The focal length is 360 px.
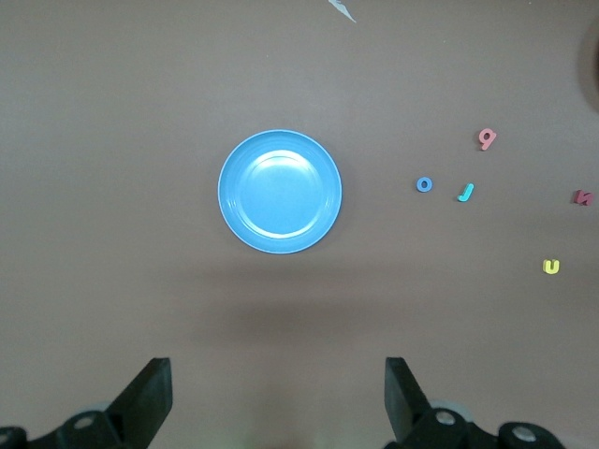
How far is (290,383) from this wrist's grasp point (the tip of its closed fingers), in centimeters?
52.7

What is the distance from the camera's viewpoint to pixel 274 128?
0.586 meters

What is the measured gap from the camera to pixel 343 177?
0.598 meters

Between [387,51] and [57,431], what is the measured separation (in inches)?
24.12

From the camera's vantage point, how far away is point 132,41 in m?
0.563

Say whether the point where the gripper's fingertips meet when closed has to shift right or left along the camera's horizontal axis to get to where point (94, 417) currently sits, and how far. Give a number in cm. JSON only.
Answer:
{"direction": "left", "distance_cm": 5.1}

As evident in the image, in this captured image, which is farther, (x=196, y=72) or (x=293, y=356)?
(x=293, y=356)

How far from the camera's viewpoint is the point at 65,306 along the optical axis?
2.041ft

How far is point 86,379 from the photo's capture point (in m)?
0.641

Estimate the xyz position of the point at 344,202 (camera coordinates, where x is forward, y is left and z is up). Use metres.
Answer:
(0.604, -0.071, 0.043)

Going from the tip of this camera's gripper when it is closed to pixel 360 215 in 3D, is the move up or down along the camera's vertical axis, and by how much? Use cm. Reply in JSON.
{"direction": "up", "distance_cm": 8.4}

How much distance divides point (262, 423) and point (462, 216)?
51.0 centimetres

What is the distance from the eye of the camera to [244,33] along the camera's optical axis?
0.564m

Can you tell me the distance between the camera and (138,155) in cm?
58.8

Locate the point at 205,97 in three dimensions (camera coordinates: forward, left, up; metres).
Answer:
(0.577, 0.155, 0.209)

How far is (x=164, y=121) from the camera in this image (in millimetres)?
581

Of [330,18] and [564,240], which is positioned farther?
[564,240]

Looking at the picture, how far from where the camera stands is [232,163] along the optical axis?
1.886ft

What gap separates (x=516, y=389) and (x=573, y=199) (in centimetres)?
35.1

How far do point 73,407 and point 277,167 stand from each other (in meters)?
0.565

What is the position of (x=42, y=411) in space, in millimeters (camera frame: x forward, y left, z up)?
(648, 467, -329)

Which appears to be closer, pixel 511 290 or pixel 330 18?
pixel 330 18

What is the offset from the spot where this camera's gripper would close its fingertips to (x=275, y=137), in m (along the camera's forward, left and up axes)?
(0.409, 0.032, 0.205)

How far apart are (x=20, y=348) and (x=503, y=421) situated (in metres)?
0.876

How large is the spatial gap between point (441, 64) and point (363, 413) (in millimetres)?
614
